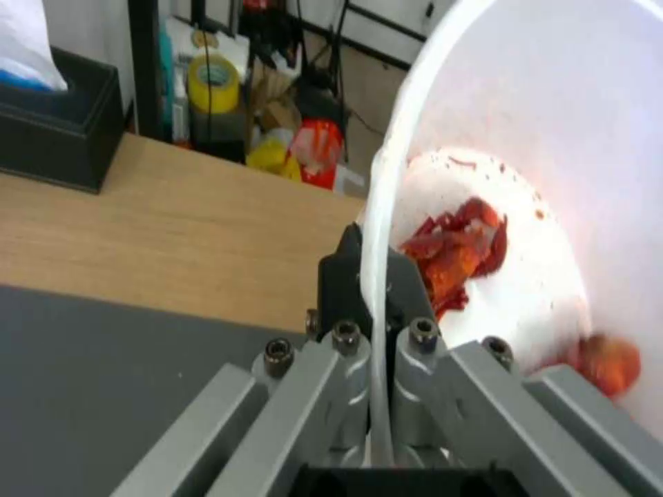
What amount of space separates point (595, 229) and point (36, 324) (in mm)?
565

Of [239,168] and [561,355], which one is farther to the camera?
[239,168]

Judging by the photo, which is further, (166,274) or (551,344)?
(166,274)

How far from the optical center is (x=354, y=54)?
108.04 inches

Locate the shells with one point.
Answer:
(455,252)

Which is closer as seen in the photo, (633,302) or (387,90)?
(633,302)

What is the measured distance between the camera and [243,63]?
1059mm

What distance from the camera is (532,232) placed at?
8.77 inches

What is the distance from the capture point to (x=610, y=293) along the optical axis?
0.688ft

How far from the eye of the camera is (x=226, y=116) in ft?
2.833

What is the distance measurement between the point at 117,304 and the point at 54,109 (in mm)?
211

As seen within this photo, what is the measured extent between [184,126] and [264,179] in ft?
1.152

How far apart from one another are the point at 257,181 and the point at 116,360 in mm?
322

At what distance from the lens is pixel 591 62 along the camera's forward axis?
18.0 cm

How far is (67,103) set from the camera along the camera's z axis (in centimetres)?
44.8

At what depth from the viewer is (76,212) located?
0.481 metres

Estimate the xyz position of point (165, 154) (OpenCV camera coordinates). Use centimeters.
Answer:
(-29.4, -12.5, 58.5)

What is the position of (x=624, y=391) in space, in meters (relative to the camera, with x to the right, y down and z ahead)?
(0.173, 0.063, 0.194)
